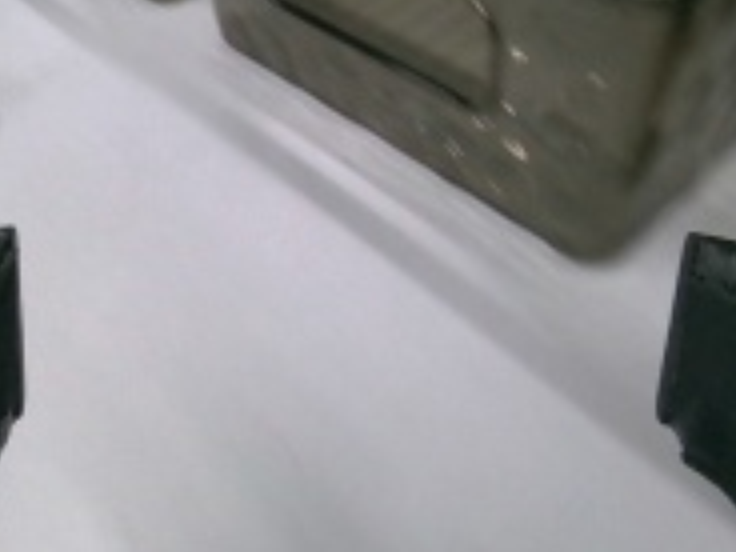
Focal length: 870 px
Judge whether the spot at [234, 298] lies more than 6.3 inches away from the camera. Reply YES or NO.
YES
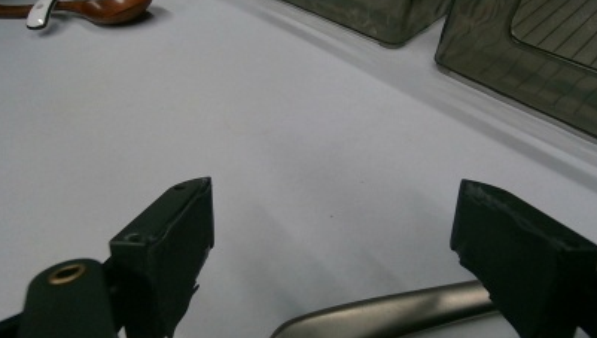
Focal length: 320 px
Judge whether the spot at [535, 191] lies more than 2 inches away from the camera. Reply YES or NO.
YES
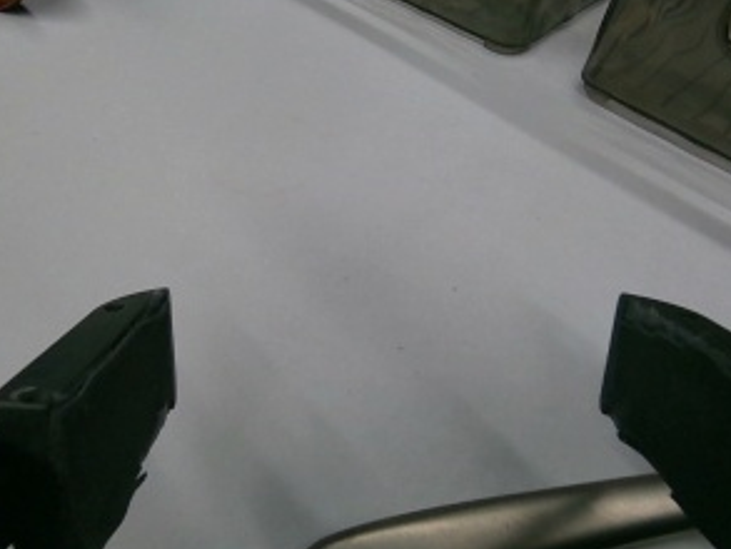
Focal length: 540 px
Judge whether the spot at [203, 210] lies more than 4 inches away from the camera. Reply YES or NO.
YES
